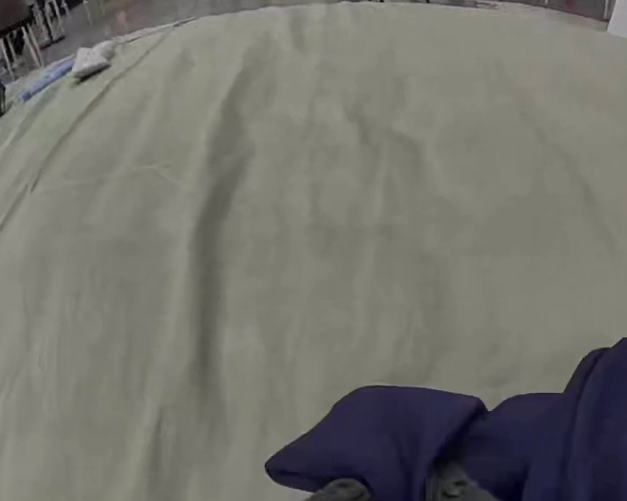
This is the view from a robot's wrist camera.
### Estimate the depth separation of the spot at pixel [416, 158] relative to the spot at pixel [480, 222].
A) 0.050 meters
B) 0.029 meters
A) 0.050 meters

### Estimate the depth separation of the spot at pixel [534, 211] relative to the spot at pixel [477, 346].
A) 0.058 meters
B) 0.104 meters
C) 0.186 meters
A) 0.058 meters

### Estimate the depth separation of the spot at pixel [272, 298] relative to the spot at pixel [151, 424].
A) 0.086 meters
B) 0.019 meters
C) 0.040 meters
C) 0.040 meters

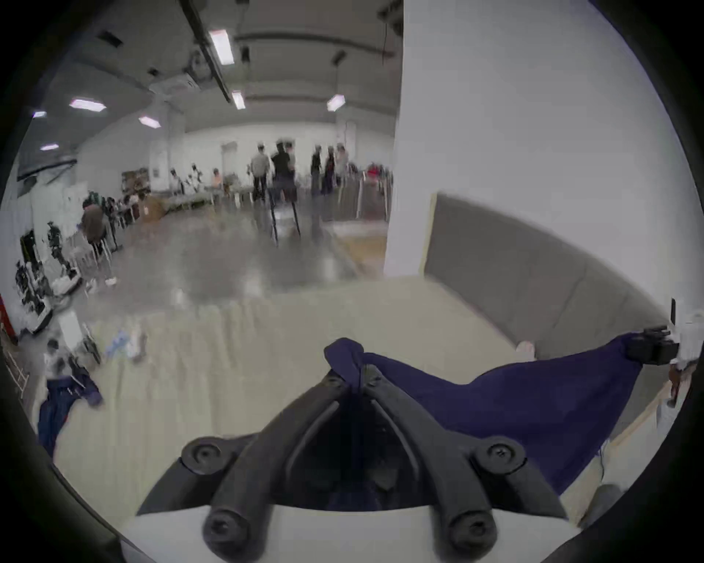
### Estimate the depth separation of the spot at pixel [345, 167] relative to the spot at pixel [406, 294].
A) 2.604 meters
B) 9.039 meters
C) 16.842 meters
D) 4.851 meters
D) 4.851 meters

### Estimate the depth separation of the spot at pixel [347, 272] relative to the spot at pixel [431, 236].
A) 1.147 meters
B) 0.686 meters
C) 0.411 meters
A) 1.147 meters

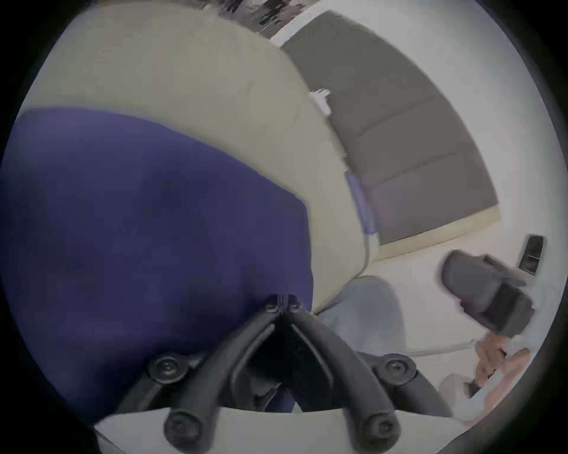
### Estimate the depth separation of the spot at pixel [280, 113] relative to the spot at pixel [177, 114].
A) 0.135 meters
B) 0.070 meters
A) 0.135 meters

